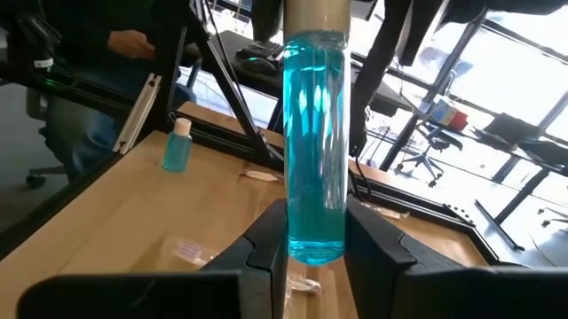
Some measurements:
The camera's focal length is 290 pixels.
The segment joining the spot at pixel (332, 193) and the small blue bottle seen at (315, 142) has a length of 1.7 centimeters.
Seen from the camera, the small blue bottle seen at (315, 142) lies at a depth of 8.8 centimeters.
The distance from the camera to the spot at pixel (332, 193) is 9.0 centimeters.
As the crow flies, the spot at pixel (356, 148) to the spot at pixel (297, 287) is 29.5 centimeters.
Measured from the camera, the farther of the spot at pixel (311, 259) and the spot at pixel (23, 177) is the spot at pixel (23, 177).
From where the picture was taken, the spot at pixel (356, 148) is about 56.2 centimeters away.
The nearer to the camera, of the spot at pixel (390, 279) and the spot at pixel (173, 247), is the spot at pixel (390, 279).
